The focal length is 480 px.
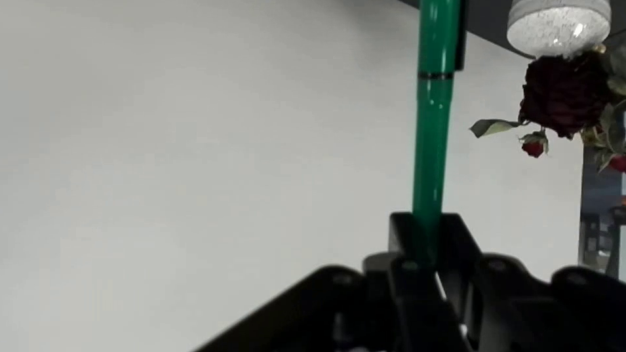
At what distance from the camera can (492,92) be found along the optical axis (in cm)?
62.1

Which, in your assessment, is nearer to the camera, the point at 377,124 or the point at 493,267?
the point at 493,267

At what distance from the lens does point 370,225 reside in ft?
1.818

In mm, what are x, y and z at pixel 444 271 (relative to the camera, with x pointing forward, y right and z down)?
(151, 42, 31)

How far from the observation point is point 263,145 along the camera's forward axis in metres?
0.504

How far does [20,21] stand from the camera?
41.7 centimetres

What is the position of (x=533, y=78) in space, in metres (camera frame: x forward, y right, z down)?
(0.376, 0.175, -0.077)

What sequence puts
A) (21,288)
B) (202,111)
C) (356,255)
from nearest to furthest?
(21,288)
(202,111)
(356,255)

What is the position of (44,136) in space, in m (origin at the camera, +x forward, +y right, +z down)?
(0.422, -0.227, -0.034)

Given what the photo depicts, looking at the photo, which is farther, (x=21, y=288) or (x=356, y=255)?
(x=356, y=255)

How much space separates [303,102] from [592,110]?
10.98 inches

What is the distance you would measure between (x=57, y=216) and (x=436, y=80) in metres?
0.391

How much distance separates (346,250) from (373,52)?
0.229m

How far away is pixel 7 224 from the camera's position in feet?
1.344

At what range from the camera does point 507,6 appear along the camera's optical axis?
447mm

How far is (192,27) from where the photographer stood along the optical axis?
0.473 metres

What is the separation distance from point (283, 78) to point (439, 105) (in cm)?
39.1

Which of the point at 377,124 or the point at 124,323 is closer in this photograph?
the point at 124,323

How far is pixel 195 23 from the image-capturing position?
47.4cm

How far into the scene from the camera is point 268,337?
97 mm

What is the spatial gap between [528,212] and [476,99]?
0.175m

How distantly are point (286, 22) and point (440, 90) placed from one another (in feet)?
1.329

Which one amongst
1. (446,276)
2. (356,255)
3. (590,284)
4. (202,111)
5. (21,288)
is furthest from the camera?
(356,255)
